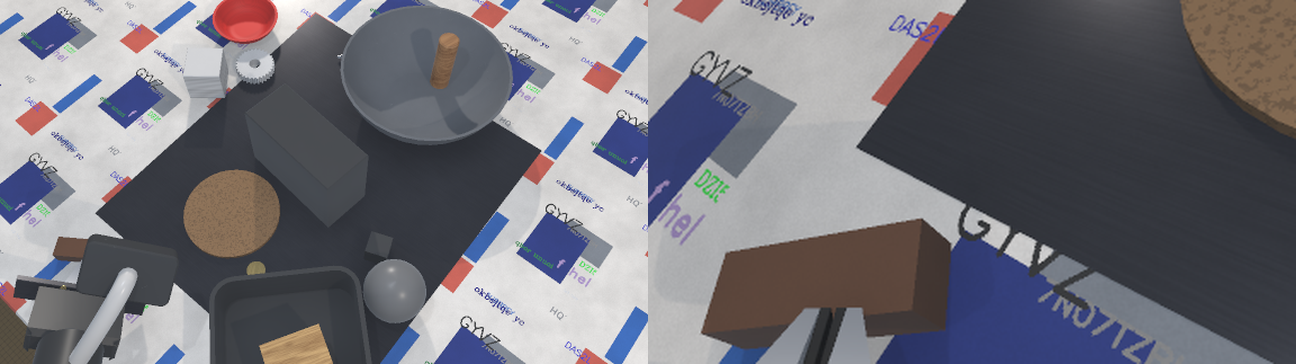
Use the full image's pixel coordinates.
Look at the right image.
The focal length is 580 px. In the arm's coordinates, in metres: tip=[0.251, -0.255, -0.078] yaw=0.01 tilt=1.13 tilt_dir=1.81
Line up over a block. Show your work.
Block: pixel (833, 275)
Where the gripper would land if it went straight down: (882, 339)
Offset right in the picture ≈ -0.005 m
Offset up in the picture ≈ 0.010 m
Picture right, in the arm's axes = (cos(yaw), sin(yaw)) = (cos(0.01), sin(0.01)) = (1.000, 0.010)
Picture up, in the arm's axes = (-sin(yaw), cos(yaw)) = (-0.010, 1.000)
Move = offset right × picture right + offset up × picture up = -0.005 × (1.000, 0.010) + 0.010 × (-0.010, 1.000) = (-0.005, 0.010) m
New position = tip + move = (0.251, -0.255) + (-0.005, 0.010) = (0.246, -0.245) m
Length of the move = √((-0.005)² + 0.010²) = 0.011 m
Lined up before moving (within 0.02 m)? 0.011 < 0.02, so yes
